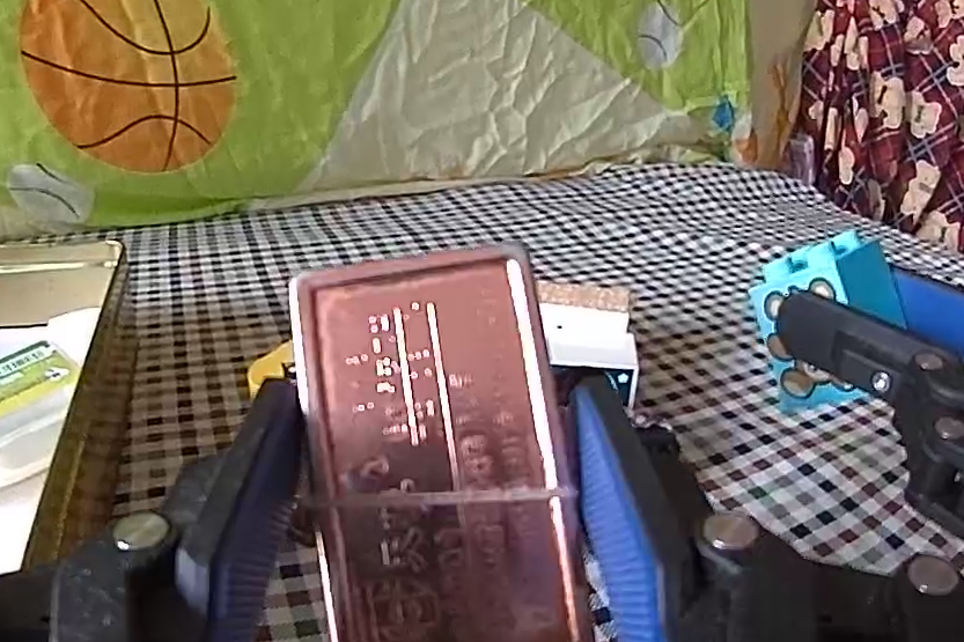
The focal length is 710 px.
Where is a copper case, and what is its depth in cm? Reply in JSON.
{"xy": [440, 457], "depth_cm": 10.6}
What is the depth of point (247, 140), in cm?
49.8
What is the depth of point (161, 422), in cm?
26.7
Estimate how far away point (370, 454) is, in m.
0.107
